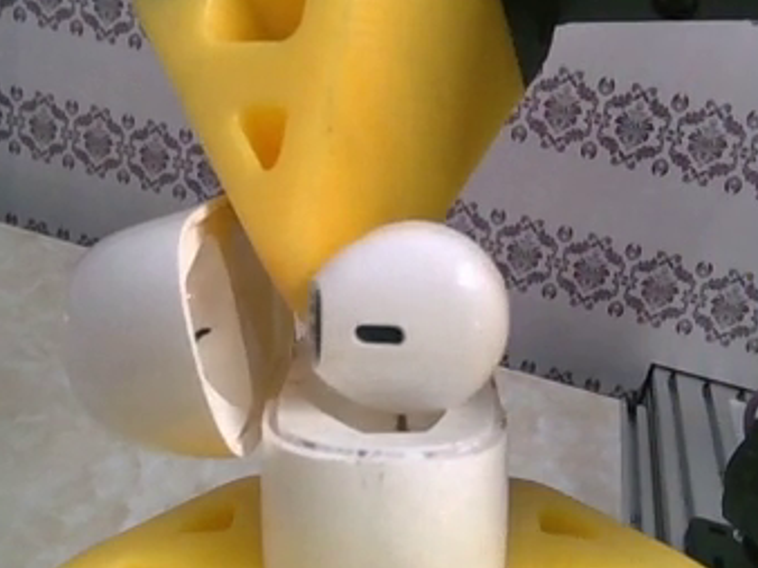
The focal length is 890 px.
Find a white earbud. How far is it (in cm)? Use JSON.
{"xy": [409, 304], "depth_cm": 6.6}
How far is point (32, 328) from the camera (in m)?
0.659
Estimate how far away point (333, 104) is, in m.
0.077
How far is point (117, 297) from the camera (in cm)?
8.1
